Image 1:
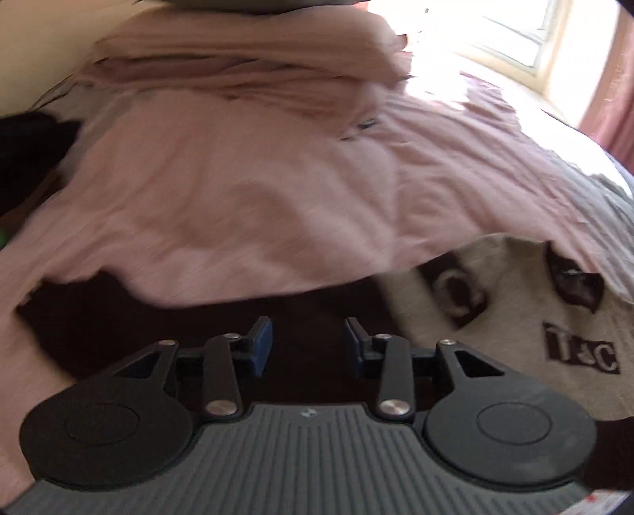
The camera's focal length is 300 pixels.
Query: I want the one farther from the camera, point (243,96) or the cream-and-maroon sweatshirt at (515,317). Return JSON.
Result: {"estimate": "point (243,96)"}
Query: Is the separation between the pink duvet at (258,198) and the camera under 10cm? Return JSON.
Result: {"estimate": false}
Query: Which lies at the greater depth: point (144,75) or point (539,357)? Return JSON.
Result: {"estimate": "point (144,75)"}
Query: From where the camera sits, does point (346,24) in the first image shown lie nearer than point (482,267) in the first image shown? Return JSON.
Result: {"estimate": false}
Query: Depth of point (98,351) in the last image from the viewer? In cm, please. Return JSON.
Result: {"estimate_cm": 16.7}
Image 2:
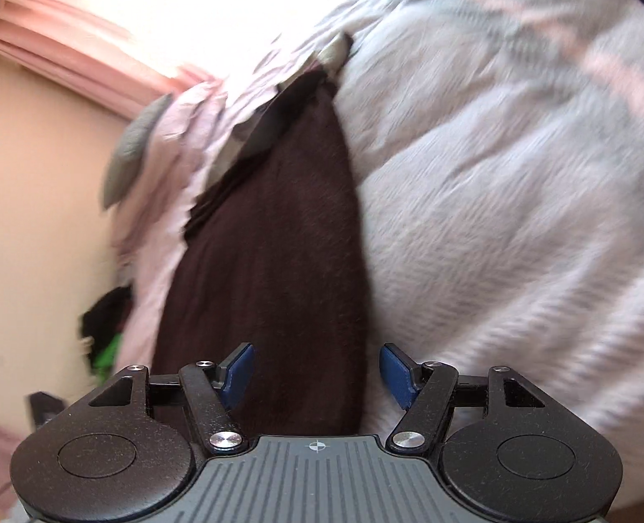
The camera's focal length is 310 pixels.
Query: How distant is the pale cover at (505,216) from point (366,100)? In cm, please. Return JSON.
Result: {"estimate_cm": 18.6}
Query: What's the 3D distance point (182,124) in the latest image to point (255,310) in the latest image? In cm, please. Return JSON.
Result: {"estimate_cm": 81.5}
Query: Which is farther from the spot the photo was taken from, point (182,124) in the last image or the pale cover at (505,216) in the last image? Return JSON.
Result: {"estimate": "point (182,124) in the last image"}
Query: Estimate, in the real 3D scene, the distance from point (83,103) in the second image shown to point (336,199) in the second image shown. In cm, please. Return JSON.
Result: {"estimate_cm": 233.1}
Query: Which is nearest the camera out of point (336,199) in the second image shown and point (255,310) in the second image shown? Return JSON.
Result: {"estimate": "point (336,199) in the second image shown"}
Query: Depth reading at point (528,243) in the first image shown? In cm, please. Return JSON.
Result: {"estimate_cm": 27.5}
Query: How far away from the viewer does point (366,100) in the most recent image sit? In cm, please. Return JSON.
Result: {"estimate_cm": 26.0}
